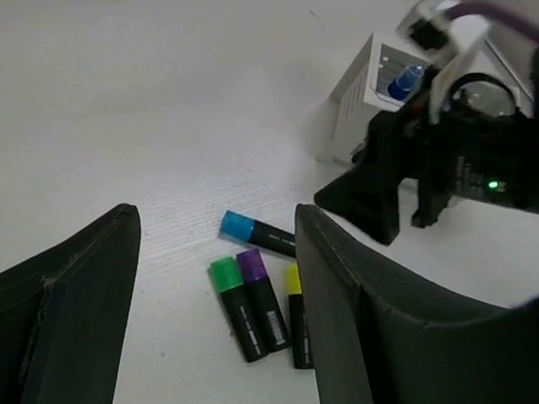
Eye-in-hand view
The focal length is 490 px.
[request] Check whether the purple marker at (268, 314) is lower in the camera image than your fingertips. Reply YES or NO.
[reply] YES
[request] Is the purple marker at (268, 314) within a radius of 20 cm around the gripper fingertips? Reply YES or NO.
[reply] NO
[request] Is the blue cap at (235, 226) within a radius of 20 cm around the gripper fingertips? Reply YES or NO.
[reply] NO
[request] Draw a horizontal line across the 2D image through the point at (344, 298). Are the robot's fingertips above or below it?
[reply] above
